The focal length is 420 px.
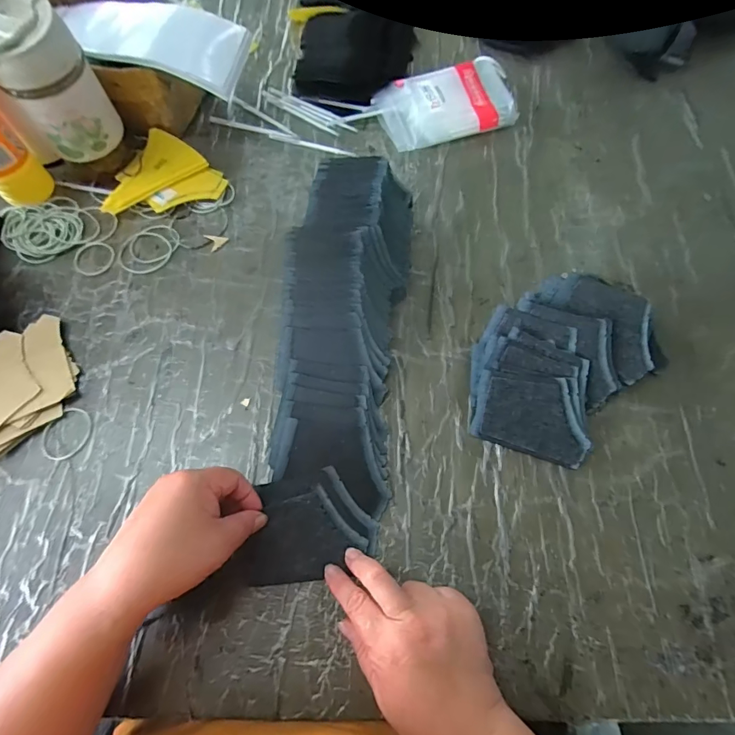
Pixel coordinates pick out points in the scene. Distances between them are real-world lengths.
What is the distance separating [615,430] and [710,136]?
17.03 inches

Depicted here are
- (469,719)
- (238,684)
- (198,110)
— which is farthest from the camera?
(198,110)

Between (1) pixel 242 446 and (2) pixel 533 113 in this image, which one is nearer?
(1) pixel 242 446

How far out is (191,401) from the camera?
40.0cm

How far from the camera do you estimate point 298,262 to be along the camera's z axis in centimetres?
41.6

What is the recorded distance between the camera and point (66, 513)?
35.7 centimetres

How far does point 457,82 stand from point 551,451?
18.26 inches

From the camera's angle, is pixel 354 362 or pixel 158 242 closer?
pixel 354 362

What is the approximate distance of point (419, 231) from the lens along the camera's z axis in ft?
1.571

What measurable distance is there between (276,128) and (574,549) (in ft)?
1.887

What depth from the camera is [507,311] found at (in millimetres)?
418

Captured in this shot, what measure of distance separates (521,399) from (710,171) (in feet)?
1.374

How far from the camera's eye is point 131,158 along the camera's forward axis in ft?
1.607

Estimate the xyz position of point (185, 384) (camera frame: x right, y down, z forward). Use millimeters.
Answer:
(-176, 16, 406)

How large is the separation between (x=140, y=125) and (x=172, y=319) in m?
0.253

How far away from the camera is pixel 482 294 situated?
0.453 m

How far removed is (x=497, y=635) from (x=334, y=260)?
0.356 m

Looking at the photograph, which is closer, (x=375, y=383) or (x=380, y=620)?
(x=380, y=620)

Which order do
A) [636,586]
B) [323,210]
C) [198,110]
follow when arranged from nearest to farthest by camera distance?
[636,586]
[323,210]
[198,110]

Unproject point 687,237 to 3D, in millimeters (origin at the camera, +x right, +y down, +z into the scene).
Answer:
(366, -149, 479)

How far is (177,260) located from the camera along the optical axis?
45.8 cm

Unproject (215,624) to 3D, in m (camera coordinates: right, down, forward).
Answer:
(-0.120, 0.202, 0.330)

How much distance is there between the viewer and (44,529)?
1.157 ft
